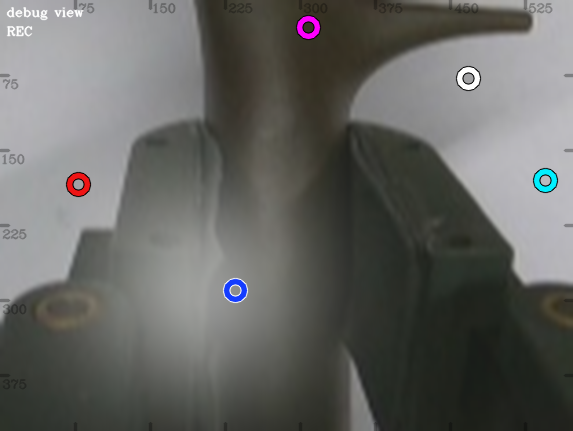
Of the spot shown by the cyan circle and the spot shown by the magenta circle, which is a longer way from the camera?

The spot shown by the cyan circle

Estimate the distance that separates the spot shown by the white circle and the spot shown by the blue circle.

6.4 centimetres

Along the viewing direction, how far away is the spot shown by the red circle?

12.9 centimetres

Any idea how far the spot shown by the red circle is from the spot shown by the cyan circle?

7.7 centimetres

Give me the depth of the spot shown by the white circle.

13.5 centimetres

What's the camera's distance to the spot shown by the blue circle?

9.3 centimetres

